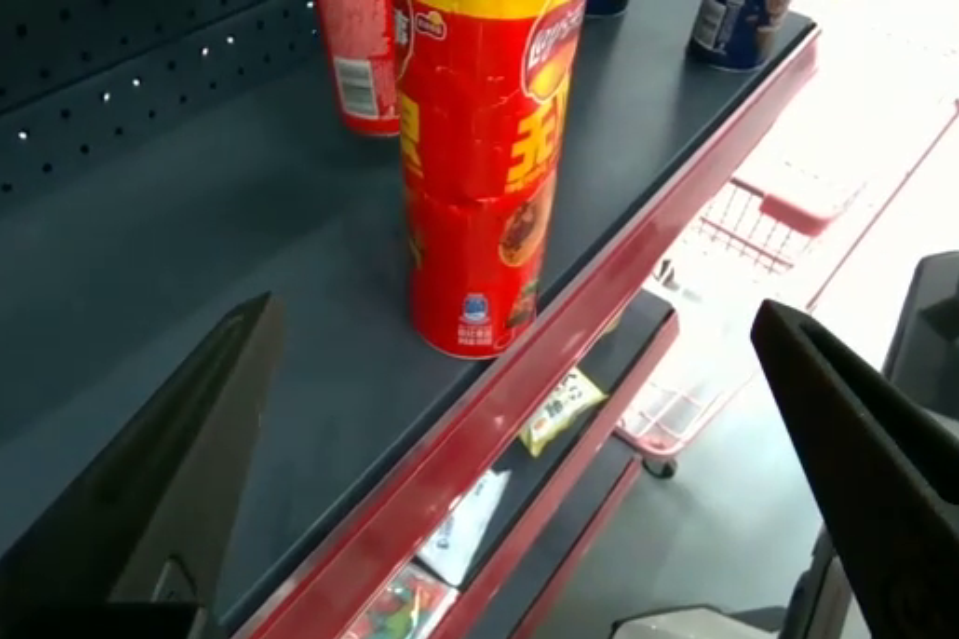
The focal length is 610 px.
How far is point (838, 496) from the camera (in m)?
0.10
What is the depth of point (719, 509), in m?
1.29
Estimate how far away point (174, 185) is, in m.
0.38
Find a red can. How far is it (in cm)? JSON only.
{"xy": [486, 49], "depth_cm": 19.9}
